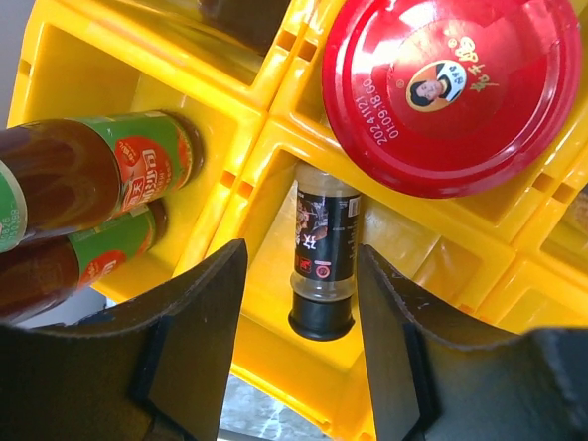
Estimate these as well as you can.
Along the gripper's pointing direction, would the red lid at column 451, row 69 lie beyond a 20 millimetres advance? (yes/no)
No
Is the red lid at column 451, row 69 positioned to the left or right of the gripper in this frame?
Right
